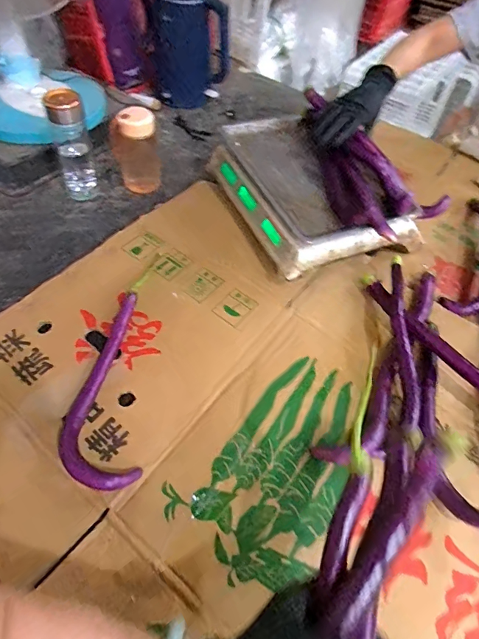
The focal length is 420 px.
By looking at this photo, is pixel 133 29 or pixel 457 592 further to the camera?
pixel 133 29

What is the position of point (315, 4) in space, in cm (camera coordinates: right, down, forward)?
(22.1, -91.0, 113.9)

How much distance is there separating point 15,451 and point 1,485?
0.04 meters

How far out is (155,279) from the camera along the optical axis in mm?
674

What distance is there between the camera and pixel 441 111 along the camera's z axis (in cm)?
181.9

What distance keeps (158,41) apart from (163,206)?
452 mm

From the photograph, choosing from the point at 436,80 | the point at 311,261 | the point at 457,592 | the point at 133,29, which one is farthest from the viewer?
the point at 436,80

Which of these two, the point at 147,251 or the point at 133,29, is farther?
the point at 133,29

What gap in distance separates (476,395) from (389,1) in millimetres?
1776

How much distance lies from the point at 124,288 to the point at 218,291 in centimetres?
15.2

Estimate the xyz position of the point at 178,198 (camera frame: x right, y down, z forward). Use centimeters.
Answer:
(-12.4, -24.7, 83.0)

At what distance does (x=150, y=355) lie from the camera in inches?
24.16

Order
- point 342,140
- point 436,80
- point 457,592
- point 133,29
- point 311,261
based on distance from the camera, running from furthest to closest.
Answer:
point 436,80 > point 133,29 > point 342,140 > point 311,261 > point 457,592

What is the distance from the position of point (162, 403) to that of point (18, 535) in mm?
214

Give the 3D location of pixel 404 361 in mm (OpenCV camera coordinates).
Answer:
(226, 57, 584)

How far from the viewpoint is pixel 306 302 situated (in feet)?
2.26

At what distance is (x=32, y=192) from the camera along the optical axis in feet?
2.71

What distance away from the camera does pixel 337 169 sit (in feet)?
2.33

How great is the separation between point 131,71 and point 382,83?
2.017 ft

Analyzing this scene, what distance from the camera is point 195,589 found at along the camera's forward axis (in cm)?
45.9

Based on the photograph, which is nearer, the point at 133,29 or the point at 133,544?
the point at 133,544

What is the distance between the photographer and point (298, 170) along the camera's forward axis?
2.355ft

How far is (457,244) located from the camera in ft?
2.64
